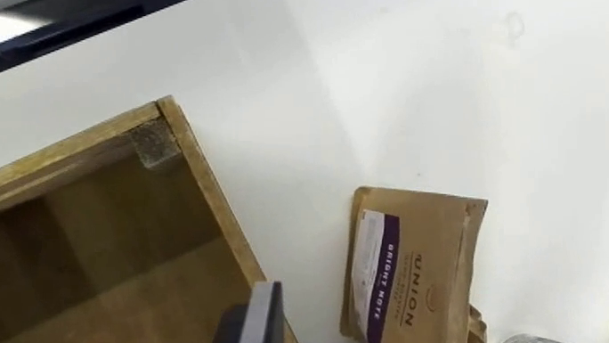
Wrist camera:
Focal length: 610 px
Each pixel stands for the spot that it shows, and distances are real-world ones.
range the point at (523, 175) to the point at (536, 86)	3.0 inches
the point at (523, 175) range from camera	20.8 inches
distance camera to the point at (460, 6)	20.6 inches
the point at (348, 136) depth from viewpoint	19.9 inches
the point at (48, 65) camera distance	18.7 inches
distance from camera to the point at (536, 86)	20.9 inches
